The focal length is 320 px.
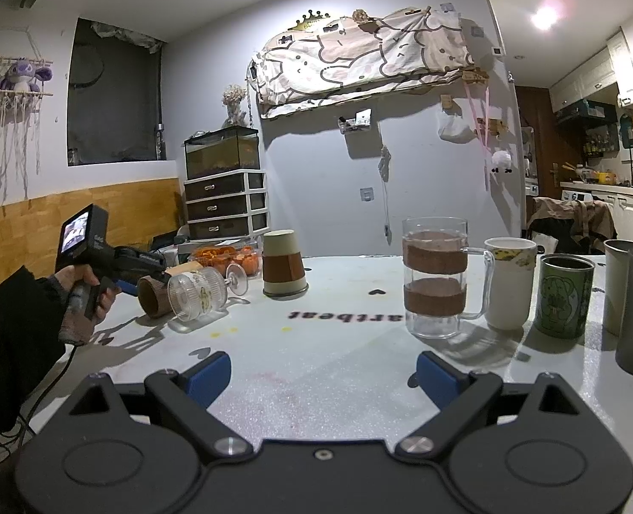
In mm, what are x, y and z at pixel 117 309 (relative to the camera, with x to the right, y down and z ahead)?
(-402, 99, 540)

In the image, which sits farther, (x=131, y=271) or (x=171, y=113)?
(x=171, y=113)

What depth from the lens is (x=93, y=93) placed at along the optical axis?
1.10m

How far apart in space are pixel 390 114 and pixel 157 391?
1.33 metres

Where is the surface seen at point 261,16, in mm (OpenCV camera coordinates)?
(-286, -1228, 1252)

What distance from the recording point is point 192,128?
4.980 feet

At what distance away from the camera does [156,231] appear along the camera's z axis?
1.46m

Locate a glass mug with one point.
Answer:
(435, 278)

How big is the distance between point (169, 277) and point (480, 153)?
1181mm

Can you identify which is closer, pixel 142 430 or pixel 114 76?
pixel 142 430

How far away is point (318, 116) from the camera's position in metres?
1.29

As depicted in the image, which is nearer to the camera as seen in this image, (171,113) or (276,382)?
(276,382)

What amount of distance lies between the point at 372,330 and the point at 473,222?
39.87 inches

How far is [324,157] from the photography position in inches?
52.50

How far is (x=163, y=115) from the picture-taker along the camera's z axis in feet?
5.15

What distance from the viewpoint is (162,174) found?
1507 mm

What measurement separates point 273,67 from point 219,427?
1529mm

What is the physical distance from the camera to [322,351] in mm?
337
